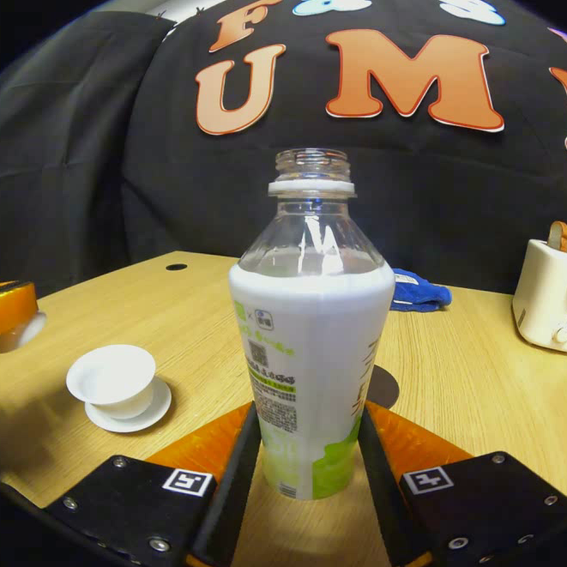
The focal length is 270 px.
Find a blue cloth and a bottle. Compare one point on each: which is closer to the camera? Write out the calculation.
Blue cloth: at (423, 295), depth ≈ 43.6 cm
Bottle: at (312, 276), depth ≈ 7.7 cm
Compare the depths: 7.7 < 43.6
Closer to the camera: bottle
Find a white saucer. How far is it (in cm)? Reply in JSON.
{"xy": [148, 418], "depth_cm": 18.4}
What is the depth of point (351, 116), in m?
0.435
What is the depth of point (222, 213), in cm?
63.1
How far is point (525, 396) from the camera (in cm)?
20.8
